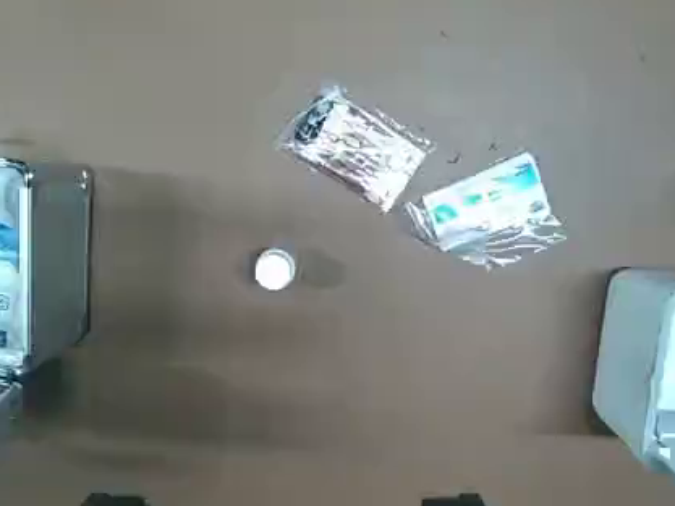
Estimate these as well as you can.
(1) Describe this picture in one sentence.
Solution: Seen from above, a small round white object and two shiny plastic packets lie on a brown surface, with a metal-edged case partly in view on the left and a pale grey container on the right.
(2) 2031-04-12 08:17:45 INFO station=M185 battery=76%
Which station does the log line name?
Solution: Station M185
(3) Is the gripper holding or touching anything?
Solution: The gripper doesn't appear to be holding or touching anything.
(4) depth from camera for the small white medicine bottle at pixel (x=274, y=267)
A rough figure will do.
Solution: 0.51 metres
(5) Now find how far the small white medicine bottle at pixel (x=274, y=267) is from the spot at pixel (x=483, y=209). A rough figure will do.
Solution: 0.19 metres
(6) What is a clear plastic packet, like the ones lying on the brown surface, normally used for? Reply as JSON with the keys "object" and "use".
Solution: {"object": "clear plastic packet", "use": "holding and protecting the item inside"}
